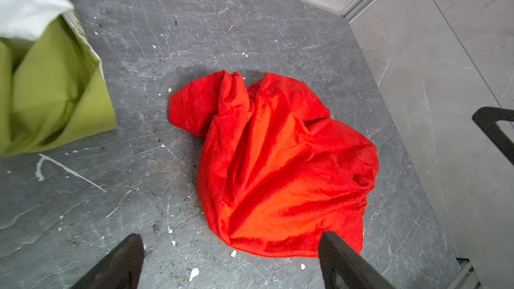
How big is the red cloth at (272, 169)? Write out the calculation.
Real size ≈ 23.1 cm
Edges: (268, 256), (277, 75)
Size in pixels = √((277 - 268)² + (256 - 75)²) = 181 px
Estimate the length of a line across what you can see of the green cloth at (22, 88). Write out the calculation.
Real size ≈ 9.3 cm
Edges: (20, 41), (26, 151)
Size in pixels = √((26 - 20)² + (151 - 41)²) = 110 px
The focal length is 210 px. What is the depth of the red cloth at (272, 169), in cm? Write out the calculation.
Depth = focal length · real size / size in pixels = 210 · 23.1 / 181 = 26.8 cm
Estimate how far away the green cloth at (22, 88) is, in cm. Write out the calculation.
Depth = focal length · real size / size in pixels = 210 · 9.3 / 110 = 17.8 cm
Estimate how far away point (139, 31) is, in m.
0.30
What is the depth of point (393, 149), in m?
0.54
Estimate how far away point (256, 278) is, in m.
0.26
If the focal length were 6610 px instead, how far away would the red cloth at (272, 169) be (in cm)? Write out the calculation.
Depth = focal length · real size / size in pixels = 6610 · 23.1 / 181 = 843.6 cm
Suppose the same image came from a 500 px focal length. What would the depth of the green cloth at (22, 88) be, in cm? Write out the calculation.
Depth = focal length · real size / size in pixels = 500 · 9.3 / 110 = 42.3 cm
